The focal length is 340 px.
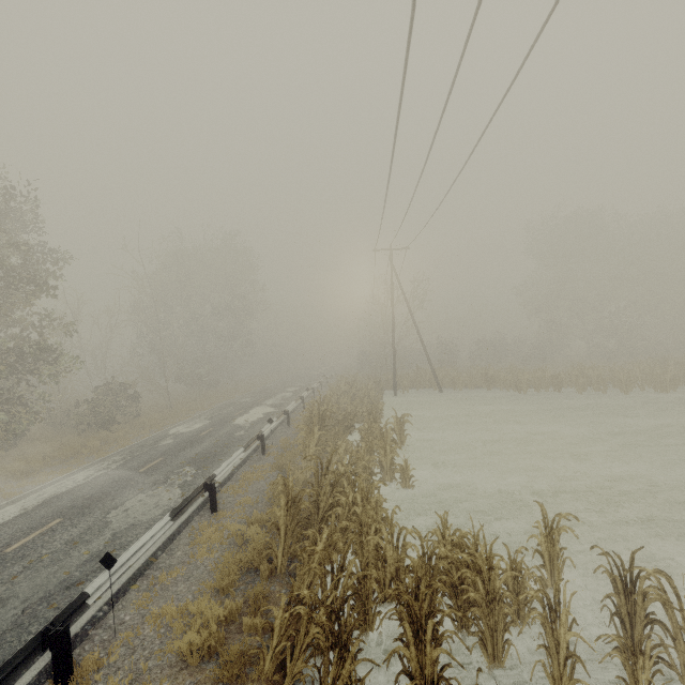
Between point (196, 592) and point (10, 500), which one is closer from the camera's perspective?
point (196, 592)

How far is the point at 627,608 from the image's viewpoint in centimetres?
483

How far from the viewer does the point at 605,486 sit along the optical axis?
35.0ft

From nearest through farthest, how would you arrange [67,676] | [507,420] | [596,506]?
[67,676] < [596,506] < [507,420]

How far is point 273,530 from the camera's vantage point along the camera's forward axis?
8672 mm

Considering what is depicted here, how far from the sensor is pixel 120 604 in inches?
254

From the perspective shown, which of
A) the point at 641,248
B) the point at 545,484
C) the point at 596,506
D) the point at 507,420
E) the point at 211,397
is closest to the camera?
the point at 596,506

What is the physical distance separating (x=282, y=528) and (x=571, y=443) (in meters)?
13.4

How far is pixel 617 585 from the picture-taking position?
4.95m

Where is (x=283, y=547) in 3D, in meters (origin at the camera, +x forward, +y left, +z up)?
(7.08, 1.23, -4.24)

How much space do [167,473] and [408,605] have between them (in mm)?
11101

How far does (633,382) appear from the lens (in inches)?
869

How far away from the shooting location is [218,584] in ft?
21.3

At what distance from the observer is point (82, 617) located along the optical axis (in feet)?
19.9

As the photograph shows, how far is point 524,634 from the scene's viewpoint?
5699 millimetres

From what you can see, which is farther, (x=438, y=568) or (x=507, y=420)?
(x=507, y=420)

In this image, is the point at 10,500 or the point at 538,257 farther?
the point at 538,257

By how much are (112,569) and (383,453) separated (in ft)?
25.5

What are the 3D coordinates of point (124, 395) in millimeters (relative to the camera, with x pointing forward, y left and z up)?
(24656, 15680, -3814)

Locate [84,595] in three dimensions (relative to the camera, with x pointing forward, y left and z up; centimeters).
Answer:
(561, 423, -414)
